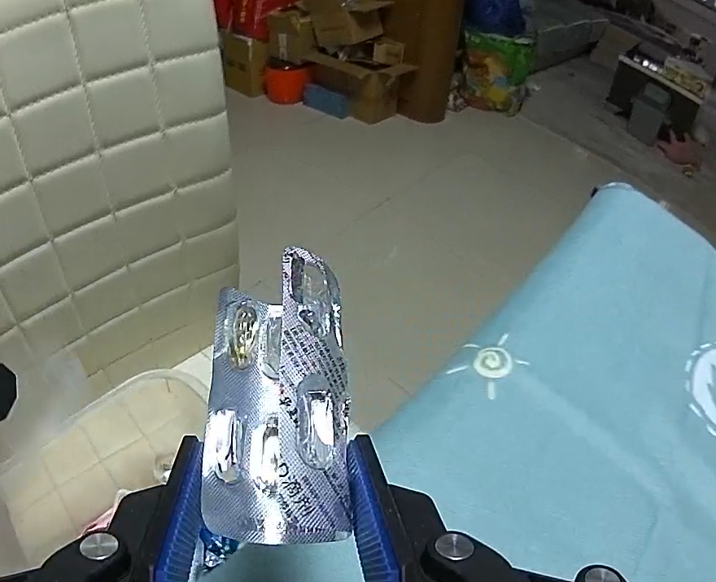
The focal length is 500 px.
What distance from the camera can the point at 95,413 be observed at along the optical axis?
0.380m

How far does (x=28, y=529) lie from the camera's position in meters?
0.415

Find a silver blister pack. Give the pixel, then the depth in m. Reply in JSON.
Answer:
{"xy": [283, 399], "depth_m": 0.115}

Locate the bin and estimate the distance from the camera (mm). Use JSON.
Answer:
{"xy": [15, 487], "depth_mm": 444}

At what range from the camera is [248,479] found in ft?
0.348

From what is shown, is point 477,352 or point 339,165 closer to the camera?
point 477,352

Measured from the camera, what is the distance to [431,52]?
1981mm

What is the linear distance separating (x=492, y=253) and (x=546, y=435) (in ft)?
4.568

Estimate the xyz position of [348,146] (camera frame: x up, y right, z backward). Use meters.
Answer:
(0.578, -0.025, -1.954)

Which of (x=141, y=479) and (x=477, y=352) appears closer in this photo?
(x=477, y=352)

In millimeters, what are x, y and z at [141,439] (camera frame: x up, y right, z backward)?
(-146, -212, -448)

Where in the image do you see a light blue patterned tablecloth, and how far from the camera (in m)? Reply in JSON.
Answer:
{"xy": [640, 463], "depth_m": 0.242}

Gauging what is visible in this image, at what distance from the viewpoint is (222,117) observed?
1.462 feet

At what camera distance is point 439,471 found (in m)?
0.229

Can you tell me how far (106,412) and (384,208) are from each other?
137.6 cm

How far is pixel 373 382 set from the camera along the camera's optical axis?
1.191 meters

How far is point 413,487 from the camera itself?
222mm

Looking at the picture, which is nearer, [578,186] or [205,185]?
[205,185]

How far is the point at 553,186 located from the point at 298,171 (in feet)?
3.447

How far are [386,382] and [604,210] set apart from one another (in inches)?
33.03
